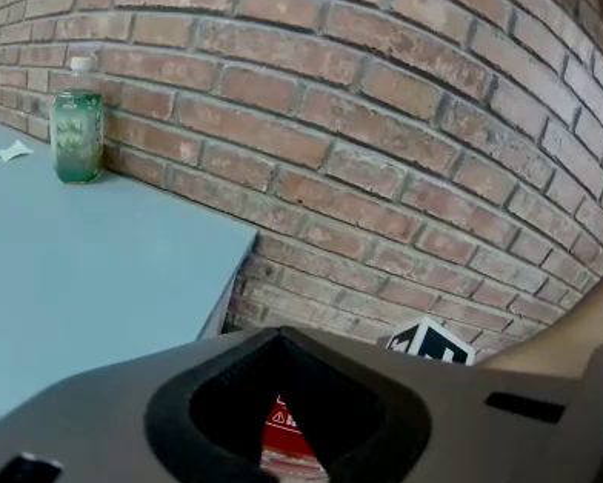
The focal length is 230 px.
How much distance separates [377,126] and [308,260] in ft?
0.793

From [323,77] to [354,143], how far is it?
0.322ft

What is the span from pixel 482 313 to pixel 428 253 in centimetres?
23.5

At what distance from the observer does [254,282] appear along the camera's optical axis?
1.475 ft

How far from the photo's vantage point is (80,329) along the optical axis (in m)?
0.152

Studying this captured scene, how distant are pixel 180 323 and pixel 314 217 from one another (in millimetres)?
243

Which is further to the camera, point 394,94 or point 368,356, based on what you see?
point 394,94

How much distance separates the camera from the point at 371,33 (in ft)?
0.731

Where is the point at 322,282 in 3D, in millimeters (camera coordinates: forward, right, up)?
(433, 39, -76)

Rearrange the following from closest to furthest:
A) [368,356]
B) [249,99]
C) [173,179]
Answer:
[368,356]
[249,99]
[173,179]

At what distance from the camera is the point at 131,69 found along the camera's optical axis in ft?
0.845

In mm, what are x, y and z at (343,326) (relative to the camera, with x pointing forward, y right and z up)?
(490, 91, -183)

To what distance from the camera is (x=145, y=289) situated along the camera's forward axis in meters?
0.214

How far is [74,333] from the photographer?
0.482 feet

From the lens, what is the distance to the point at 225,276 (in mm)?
274

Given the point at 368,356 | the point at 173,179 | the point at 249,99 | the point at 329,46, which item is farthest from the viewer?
the point at 173,179

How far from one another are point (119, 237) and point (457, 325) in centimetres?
64.7

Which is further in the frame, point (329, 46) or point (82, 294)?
point (329, 46)

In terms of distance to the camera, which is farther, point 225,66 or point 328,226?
point 328,226

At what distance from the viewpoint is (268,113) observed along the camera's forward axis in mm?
290

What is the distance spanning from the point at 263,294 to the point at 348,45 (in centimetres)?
44.5

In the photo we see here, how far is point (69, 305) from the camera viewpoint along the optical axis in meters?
0.161

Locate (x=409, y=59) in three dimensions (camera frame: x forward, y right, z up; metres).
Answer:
(0.234, 0.146, 0.229)
